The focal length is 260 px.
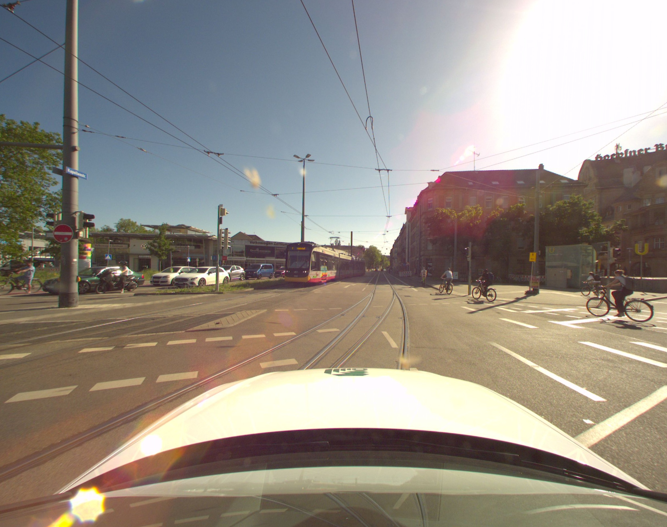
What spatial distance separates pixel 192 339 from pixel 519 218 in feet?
146

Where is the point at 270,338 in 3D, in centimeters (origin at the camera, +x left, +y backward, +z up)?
(145, -611, -170)

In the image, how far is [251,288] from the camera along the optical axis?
709 inches

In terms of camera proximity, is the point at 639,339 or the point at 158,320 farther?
the point at 158,320

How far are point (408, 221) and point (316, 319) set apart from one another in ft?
223

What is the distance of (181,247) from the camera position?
175 ft

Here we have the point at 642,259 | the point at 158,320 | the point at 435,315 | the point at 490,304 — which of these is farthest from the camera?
the point at 642,259

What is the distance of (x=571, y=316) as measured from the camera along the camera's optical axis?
927cm

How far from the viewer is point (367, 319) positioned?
8352mm

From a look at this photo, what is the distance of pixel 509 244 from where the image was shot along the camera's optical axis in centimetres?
3653

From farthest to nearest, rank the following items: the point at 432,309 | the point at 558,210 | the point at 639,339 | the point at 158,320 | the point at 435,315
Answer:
the point at 558,210, the point at 432,309, the point at 435,315, the point at 158,320, the point at 639,339

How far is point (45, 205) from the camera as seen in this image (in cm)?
3016

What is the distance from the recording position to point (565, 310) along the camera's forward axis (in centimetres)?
1096

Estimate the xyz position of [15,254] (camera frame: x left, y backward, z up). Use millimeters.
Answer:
(35234, -30569, 982)

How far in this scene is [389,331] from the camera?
22.2 ft

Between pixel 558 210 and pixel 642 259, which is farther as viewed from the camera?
pixel 642 259

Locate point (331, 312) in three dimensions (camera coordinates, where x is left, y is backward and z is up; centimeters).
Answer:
(6, -958, -178)

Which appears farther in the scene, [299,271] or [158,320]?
[299,271]

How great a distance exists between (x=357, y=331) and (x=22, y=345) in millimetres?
6999

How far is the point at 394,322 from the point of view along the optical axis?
26.3 feet

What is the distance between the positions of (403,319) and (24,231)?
46.4 meters

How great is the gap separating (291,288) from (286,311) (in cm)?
1047

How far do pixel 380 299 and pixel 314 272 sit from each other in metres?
7.93
